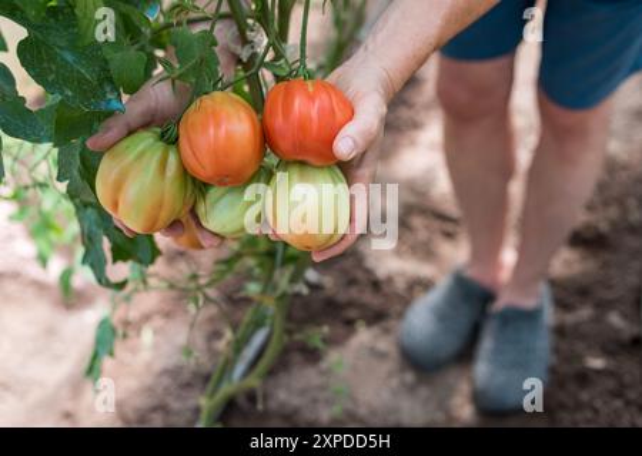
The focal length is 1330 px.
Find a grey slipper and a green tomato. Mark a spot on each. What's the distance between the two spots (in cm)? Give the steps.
Grey slipper: at (512, 356), depth ≈ 170.4 cm
Green tomato: at (233, 205), depth ≈ 113.9 cm
Offset across the image ≈ 36.9 cm
Depth offset = 170.4 − 113.9 = 56.5 cm
Distance = √(offset across the image² + depth offset²) = √(36.9² + 56.5²) = 67.5 cm
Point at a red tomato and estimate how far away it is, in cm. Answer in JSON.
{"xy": [221, 140], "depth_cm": 105.9}
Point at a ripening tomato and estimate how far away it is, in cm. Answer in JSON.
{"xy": [144, 183], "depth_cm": 109.3}
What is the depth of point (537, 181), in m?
1.62
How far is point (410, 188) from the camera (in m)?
1.98
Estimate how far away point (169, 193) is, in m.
1.11
